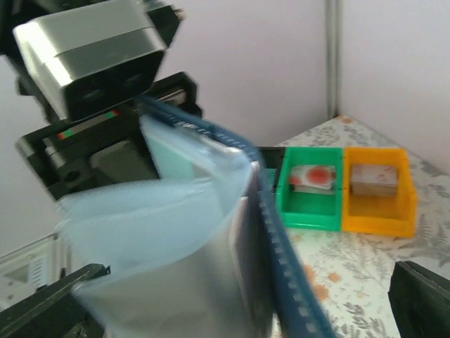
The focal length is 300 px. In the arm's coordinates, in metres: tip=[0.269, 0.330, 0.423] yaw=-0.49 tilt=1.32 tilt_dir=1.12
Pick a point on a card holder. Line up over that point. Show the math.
Card holder: at (286, 254)
Where the gripper would land: (253, 279)
Gap right in the picture ≈ 0.012 m
Gap up in the picture ≈ -0.008 m, after correcting for the viewing angle (in raw pixels, the point is above the landing spot)
Picture right, in the arm's axes = (cos(yaw), sin(yaw)) = (cos(-0.49), sin(-0.49)) = (0.882, -0.471)
Picture up, in the arm's axes = (-sin(yaw), cos(yaw)) = (0.471, 0.882)
Move = gap right * picture right + gap up * picture up = 0.012 * (0.882, -0.471) + (-0.008) * (0.471, 0.882) = (0.007, -0.013) m
Target = tip + move = (0.269, 0.330) + (0.007, -0.013) = (0.276, 0.317) m
Distance to move = sqrt(0.007^2 + (-0.013)^2) = 0.015 m
Lined up to begin with (within 0.02 m)? 0.015 < 0.02, so yes
